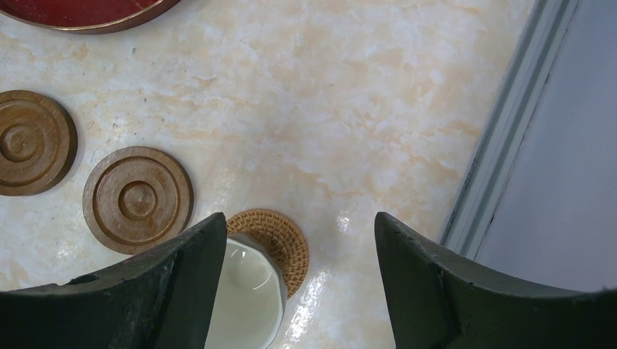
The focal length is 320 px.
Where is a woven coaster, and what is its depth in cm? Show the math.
Pixel: (264, 225)
Opposite edges: (244, 212), (305, 275)
Size in the image = √((305 − 244)² + (275 − 212)²) = 88 px
True size ≈ 8.9 cm
Depth = focal length × true size / size in the image = 320 × 8.9 / 88 = 32.4 cm
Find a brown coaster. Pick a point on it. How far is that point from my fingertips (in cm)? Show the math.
Where the fingertips would meet: at (300, 220), depth ≈ 14.9 cm
Brown coaster: at (137, 192), depth ≈ 32.0 cm
Ahead = object depth − fingertip depth = 32.0 − 14.9 = 17.1 cm
Right of the fingertips ≈ -17.1 cm
Down from the fingertips ≈ -0.4 cm
Distance = √(ahead² + right² + down²) = √(17.1² + (-17.1)² + (-0.4)²) = 24.2 cm
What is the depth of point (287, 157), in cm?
32.9
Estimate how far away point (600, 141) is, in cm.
29.1
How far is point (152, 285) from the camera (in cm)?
7.6
